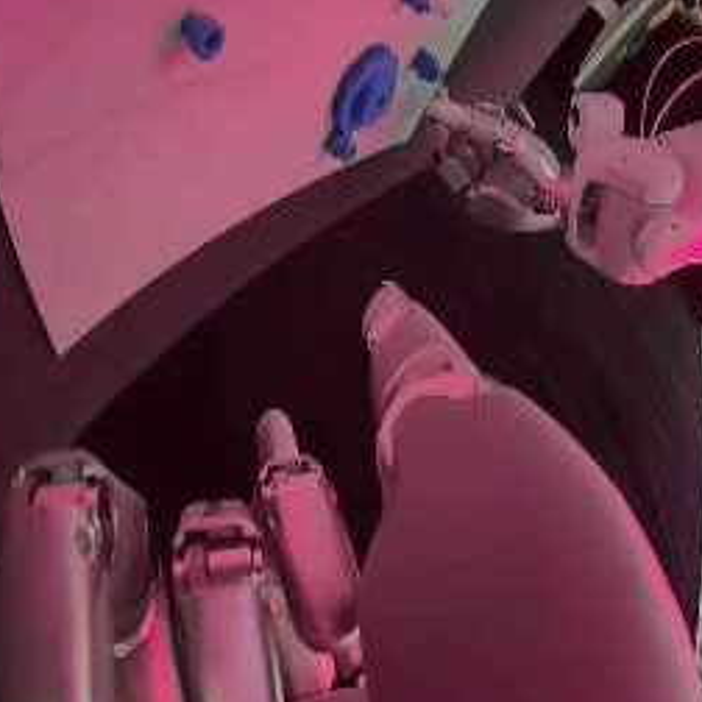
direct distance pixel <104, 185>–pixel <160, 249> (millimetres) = 71
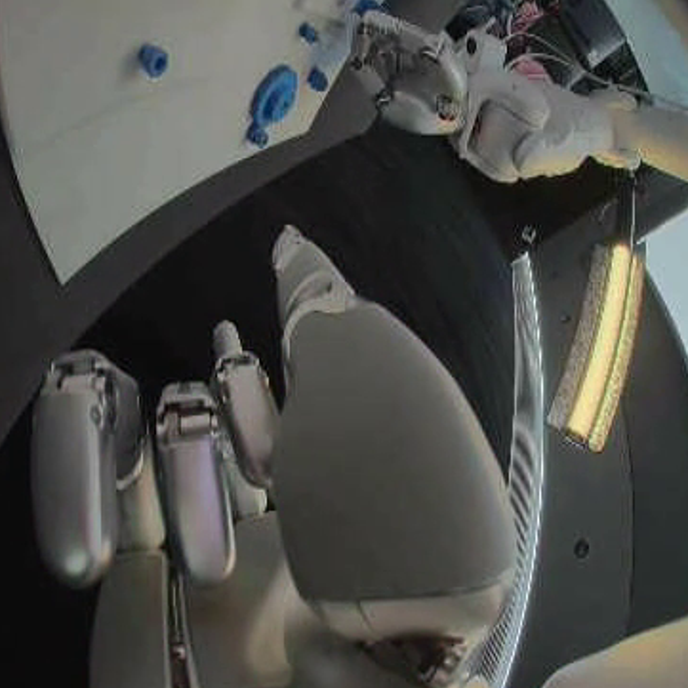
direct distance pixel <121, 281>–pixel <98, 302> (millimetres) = 34
